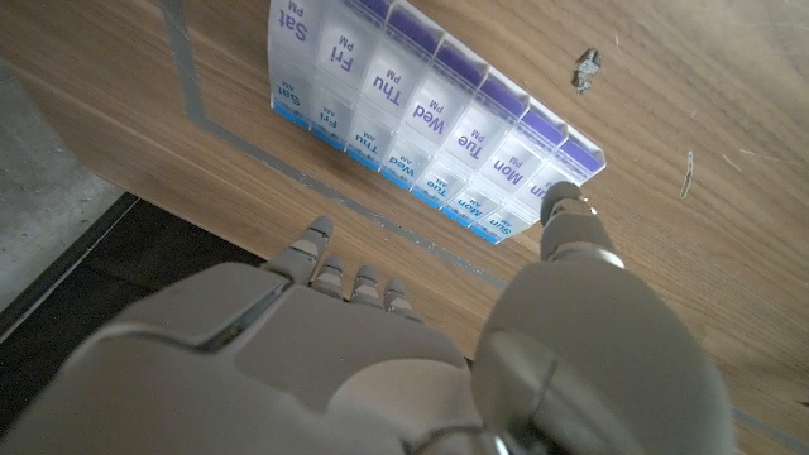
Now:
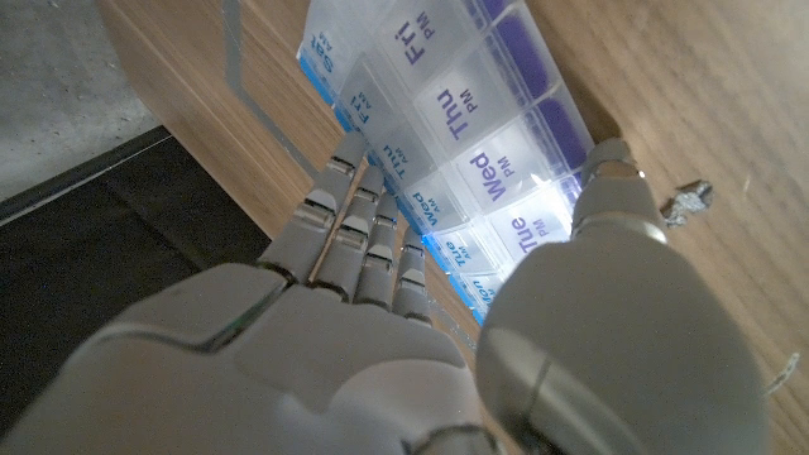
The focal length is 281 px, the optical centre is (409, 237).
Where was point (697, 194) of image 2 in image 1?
[590, 60]
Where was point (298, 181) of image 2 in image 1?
[282, 188]
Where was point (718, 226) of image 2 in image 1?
[611, 78]
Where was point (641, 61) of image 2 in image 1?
out of view
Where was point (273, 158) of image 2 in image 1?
[252, 176]
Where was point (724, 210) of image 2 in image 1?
[611, 64]
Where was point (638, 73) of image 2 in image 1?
out of view
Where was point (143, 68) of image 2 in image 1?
[94, 140]
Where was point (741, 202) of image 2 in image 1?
[618, 54]
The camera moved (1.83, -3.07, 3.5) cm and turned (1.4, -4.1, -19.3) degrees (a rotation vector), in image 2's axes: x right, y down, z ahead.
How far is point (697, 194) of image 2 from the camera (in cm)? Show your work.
Match in image 1: (590, 60)
Lens distortion: small, but non-square pixels can throw off triangulation
Depth by eye ≈ 11.2 cm
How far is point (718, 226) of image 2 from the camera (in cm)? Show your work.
Match in image 1: (611, 78)
Lens distortion: small, but non-square pixels can throw off triangulation
Depth by eye ≈ 11.5 cm
